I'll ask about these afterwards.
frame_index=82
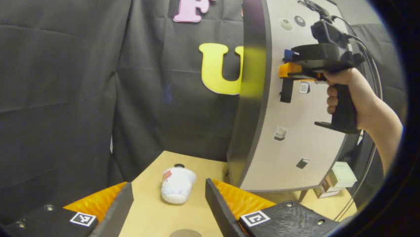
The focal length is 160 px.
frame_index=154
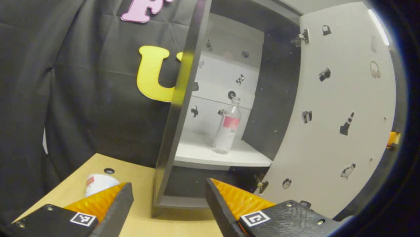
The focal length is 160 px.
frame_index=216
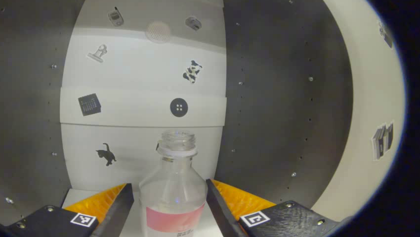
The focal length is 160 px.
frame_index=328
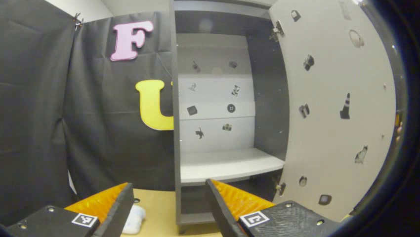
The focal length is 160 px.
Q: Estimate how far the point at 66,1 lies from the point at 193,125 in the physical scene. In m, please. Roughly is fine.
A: 1.98 m.
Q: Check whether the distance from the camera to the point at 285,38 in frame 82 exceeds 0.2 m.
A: Yep.
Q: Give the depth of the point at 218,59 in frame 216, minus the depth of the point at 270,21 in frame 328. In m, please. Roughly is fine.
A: -0.10 m.
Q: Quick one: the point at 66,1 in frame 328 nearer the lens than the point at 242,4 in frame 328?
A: Nope.
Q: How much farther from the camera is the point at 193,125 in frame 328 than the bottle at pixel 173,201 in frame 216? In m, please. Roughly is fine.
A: 0.61 m.
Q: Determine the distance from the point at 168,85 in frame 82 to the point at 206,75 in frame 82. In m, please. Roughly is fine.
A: 0.26 m.
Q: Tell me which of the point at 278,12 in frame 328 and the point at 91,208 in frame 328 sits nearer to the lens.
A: The point at 91,208 in frame 328.
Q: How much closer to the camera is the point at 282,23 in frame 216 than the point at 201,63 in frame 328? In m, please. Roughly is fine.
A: 0.48 m.
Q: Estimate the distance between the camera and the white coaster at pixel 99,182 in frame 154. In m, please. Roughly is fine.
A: 0.44 m.
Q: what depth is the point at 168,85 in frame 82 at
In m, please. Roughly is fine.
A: 1.00 m.
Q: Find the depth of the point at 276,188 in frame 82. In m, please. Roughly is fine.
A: 0.51 m.
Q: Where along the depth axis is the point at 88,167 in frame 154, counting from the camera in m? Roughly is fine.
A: 0.63 m.
